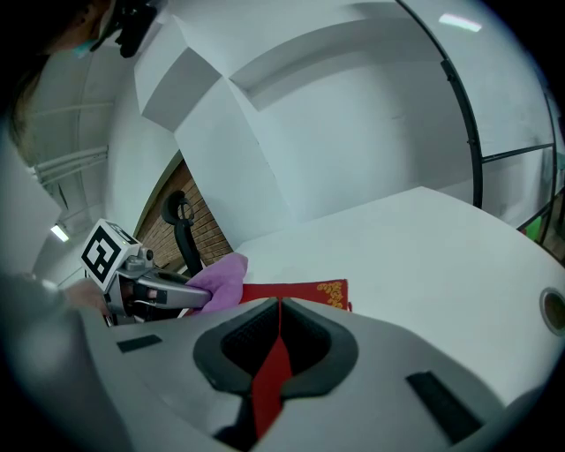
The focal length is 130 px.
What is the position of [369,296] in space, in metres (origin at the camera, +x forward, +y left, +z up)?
(0.160, -0.126, -0.096)

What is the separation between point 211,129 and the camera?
1.478ft

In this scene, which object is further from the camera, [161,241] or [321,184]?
[161,241]

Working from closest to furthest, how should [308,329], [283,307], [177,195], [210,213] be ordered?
[308,329] → [283,307] → [177,195] → [210,213]

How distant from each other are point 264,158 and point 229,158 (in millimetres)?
155

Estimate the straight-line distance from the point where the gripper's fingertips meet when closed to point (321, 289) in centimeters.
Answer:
6.6

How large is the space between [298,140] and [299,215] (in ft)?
1.23

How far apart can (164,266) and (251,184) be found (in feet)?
5.61

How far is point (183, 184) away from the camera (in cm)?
85.7

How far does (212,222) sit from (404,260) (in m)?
1.06

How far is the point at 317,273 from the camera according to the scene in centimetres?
25.7

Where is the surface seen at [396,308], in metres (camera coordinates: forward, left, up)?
(0.122, -0.144, -0.099)

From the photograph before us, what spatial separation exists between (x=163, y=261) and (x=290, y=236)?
213.5 centimetres

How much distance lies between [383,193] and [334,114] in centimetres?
42.9

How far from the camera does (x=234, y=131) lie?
17.19 inches

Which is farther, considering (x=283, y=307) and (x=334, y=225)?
(x=334, y=225)

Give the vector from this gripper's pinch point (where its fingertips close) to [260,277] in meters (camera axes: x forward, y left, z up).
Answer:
(0.221, 0.048, -0.069)

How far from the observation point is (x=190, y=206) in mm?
629

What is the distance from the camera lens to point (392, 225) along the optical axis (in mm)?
265

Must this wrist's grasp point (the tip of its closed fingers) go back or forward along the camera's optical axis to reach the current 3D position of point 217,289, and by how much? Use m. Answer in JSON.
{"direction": "forward", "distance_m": 0.075}

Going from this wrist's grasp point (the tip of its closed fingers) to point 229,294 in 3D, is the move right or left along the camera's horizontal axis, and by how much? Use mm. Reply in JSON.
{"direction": "left", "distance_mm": 71}

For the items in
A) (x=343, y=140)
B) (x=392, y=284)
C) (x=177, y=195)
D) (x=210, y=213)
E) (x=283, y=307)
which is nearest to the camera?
(x=283, y=307)

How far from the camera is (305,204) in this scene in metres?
0.68

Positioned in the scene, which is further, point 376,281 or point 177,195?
point 177,195

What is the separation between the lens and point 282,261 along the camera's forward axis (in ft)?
1.16

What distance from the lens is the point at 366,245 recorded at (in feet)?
0.84

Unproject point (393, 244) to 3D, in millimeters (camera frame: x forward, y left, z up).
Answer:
(216, -217, -30)
